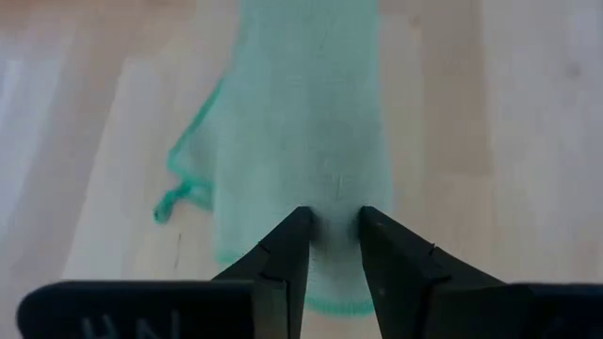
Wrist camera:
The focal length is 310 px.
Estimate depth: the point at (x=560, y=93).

23.3 cm.

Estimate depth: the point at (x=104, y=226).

20.8 cm.

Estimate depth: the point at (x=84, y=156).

22.3 cm.

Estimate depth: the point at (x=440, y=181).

21.4 cm.

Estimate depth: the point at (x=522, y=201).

20.9 cm.

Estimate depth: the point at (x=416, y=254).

7.0 cm.

